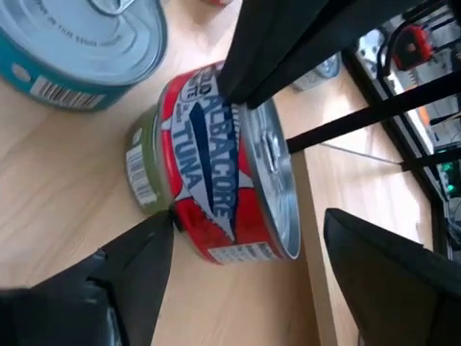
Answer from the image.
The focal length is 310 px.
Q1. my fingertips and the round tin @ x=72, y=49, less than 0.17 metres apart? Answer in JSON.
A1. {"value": true}

